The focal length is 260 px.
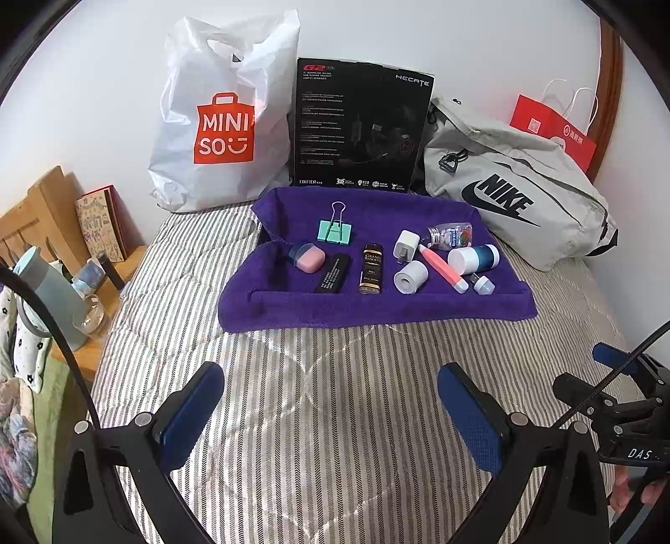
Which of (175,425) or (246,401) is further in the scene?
(246,401)

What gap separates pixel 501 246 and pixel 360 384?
35.8 centimetres

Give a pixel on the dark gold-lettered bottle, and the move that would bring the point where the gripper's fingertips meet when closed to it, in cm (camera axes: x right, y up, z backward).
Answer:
(372, 268), offset (4.8, 6.0, -16.6)

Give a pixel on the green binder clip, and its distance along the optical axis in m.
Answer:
(335, 230), 0.331 m

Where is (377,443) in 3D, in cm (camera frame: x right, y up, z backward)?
(3.9, -12.9, -18.7)

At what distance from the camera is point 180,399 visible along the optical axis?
75 millimetres

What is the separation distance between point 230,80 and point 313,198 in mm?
220

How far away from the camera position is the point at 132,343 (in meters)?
0.225

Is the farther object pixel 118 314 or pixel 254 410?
pixel 118 314

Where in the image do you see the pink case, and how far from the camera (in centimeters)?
[308, 257], 29.1 centimeters

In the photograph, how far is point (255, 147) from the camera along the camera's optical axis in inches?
11.98

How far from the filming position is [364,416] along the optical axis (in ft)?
0.669

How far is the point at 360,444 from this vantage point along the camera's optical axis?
186mm

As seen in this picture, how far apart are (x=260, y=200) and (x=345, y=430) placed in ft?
1.025

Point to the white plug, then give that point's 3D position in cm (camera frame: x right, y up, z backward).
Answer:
[405, 245], at (9.2, 5.6, -30.7)

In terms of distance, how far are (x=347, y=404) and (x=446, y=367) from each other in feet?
0.437

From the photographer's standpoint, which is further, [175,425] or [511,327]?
[511,327]

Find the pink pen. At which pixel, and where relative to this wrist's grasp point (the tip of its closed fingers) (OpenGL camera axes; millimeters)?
(444,268), offset (145, 63, -174)

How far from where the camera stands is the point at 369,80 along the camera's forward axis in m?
0.283

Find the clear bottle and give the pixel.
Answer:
(450, 235)

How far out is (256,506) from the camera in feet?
0.473

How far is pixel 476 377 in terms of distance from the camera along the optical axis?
0.748 feet

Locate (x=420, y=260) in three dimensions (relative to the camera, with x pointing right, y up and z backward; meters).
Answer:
(0.120, 0.041, -0.328)
